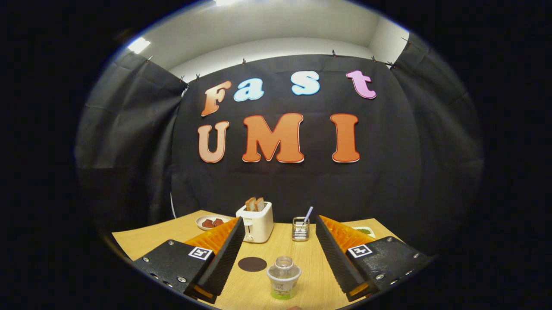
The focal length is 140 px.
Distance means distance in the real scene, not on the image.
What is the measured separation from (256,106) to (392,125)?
0.801 m

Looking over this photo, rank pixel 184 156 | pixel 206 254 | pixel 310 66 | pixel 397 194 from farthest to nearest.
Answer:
1. pixel 184 156
2. pixel 310 66
3. pixel 397 194
4. pixel 206 254

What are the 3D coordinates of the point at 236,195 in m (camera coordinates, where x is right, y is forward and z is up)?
(-0.248, 0.761, -0.228)

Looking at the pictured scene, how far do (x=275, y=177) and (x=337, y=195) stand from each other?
327 millimetres

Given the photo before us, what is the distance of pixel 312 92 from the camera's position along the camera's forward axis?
2.288 feet

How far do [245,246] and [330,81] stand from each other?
3.434 feet

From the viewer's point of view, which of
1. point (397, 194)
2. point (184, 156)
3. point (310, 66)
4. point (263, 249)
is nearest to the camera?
point (263, 249)

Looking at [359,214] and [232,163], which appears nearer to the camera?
[359,214]

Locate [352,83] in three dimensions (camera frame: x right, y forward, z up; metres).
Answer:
(0.441, 0.652, 0.537)

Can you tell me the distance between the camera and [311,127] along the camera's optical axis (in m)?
0.675

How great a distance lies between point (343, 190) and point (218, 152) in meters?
0.744

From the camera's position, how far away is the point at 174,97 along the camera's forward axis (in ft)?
3.307

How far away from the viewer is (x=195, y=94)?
98.5 centimetres

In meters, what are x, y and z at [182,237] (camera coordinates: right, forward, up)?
(-0.397, 0.387, -0.358)

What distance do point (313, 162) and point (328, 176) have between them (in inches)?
4.20

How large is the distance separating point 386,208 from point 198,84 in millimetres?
1853

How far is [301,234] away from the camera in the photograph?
47.8 centimetres

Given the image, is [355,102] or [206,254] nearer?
[206,254]

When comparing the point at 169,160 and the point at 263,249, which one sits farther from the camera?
the point at 169,160

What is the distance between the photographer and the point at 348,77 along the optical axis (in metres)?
0.664

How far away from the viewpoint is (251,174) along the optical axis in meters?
0.737

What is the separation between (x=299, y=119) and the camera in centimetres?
68.8

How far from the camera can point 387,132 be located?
0.586 m
